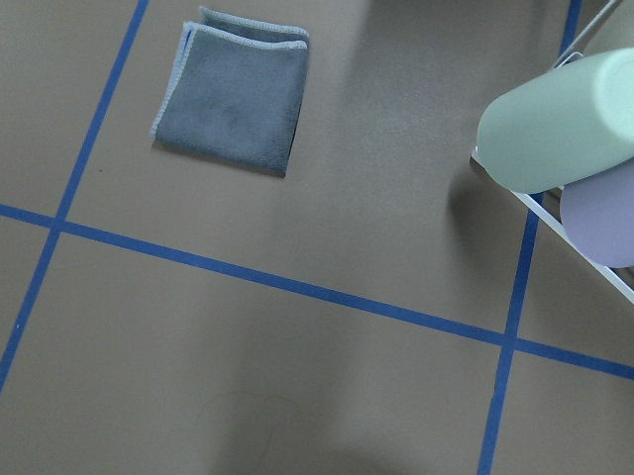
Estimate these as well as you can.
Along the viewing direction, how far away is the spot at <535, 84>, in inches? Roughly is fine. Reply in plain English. Seen from the camera, the spot at <535, 84> lies at a depth of 12in.
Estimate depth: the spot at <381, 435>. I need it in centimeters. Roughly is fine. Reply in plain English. The spot at <381, 435> is at a depth of 36cm.
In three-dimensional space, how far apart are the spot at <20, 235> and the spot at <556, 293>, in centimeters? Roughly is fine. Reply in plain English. distance from the spot at <20, 235> to the spot at <556, 293> is roughly 47cm
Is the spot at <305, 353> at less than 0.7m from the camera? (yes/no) Yes
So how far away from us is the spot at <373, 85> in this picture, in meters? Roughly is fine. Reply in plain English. The distance between the lens and the spot at <373, 85> is 0.42m.
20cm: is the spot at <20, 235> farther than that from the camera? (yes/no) Yes
